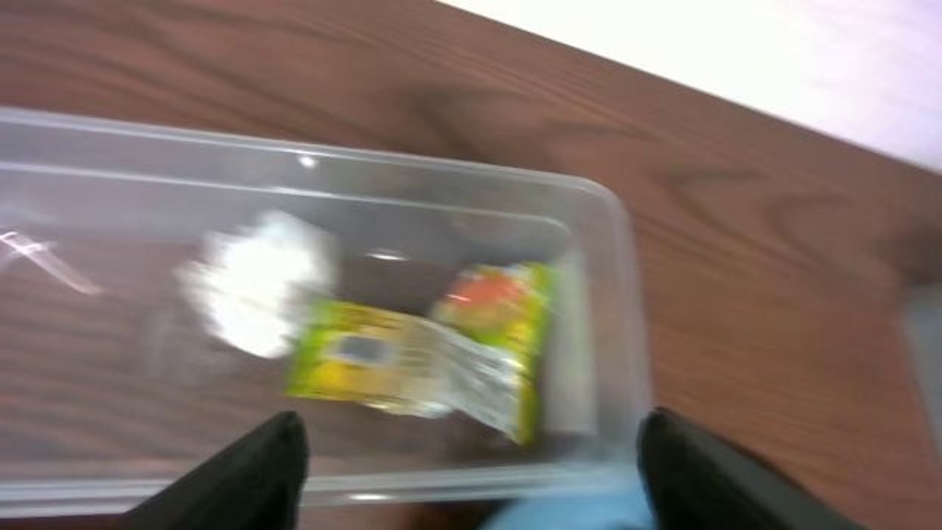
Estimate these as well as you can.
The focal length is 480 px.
Looking at the image, does the crumpled white tissue at <259, 280> sit to the right of the end effector? Return a boolean.

False

how far left or right do the fingers have to go to be in line with the yellow-green wrapper at <427, 346>
Answer in a sentence.

It's 2.4 cm to the left.

Estimate the distance between the camera and the yellow-green wrapper at <427, 346>. Tell me briefly.

Depth: 25.4 cm.

